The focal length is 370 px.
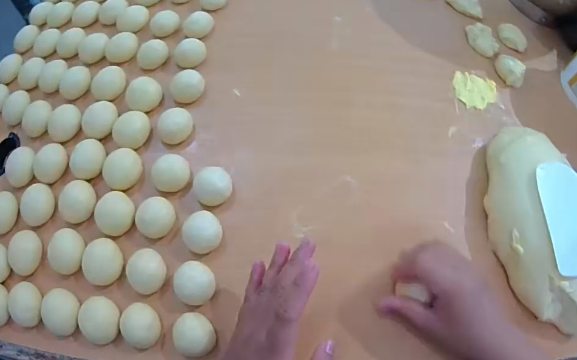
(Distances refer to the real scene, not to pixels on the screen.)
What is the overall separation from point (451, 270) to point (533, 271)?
0.106 meters

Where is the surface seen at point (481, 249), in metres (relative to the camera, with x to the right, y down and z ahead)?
(0.195, 0.067, 0.339)

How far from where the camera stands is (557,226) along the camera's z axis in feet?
0.952

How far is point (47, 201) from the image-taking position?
35.4 centimetres

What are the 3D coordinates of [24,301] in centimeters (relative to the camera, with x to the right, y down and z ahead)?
(-28.4, 11.2, 30.5)

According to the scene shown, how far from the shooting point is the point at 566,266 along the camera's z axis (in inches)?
10.89

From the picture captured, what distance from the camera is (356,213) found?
356 mm

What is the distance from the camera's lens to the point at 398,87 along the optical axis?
1.379 feet

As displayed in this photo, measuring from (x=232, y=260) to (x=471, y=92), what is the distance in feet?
1.133

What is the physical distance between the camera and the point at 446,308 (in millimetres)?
270

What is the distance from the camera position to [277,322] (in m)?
0.239

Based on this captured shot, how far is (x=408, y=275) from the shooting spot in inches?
11.40

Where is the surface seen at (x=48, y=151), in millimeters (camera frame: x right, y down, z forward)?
(-277, -42, 366)

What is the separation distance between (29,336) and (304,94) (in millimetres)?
407

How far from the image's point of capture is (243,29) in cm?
46.2
